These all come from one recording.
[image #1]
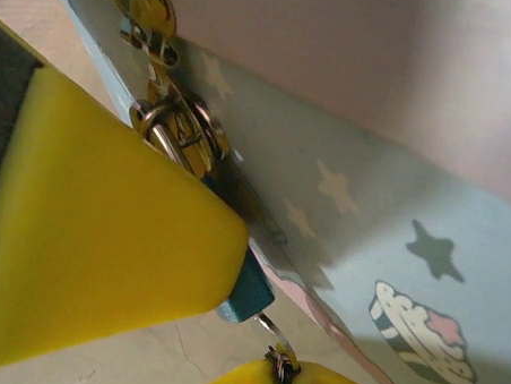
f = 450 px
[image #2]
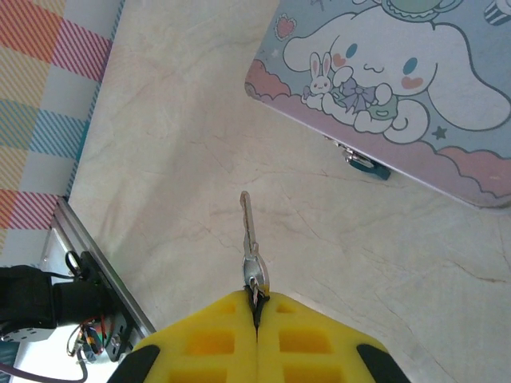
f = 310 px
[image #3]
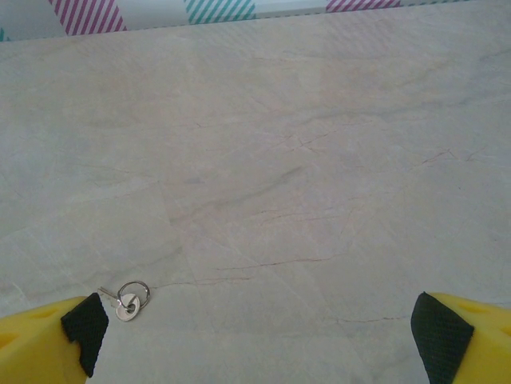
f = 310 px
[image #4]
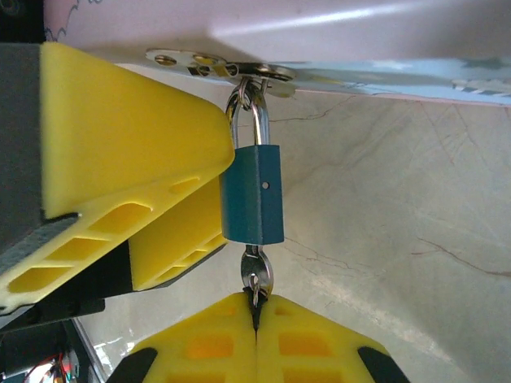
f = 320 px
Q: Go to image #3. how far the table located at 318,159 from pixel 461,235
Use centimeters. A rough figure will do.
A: 10 centimeters
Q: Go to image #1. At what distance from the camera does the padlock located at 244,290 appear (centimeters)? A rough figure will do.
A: 8 centimeters
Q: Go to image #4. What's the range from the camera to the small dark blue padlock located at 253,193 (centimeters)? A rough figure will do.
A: 8 centimeters
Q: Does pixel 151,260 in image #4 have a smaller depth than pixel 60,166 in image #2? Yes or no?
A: Yes
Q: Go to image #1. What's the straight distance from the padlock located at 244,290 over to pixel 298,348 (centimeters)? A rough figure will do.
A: 8 centimeters
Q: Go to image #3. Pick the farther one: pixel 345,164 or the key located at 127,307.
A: Pixel 345,164
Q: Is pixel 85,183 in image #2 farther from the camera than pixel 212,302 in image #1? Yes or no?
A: Yes
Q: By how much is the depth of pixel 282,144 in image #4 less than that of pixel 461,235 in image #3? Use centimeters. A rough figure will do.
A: 4 centimeters
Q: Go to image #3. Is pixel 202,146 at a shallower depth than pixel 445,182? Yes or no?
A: No
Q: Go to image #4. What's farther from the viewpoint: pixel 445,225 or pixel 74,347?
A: Pixel 74,347
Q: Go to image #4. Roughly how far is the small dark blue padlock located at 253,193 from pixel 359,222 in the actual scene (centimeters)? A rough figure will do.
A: 5 centimeters
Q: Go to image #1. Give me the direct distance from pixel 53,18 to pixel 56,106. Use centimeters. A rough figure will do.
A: 42 centimeters
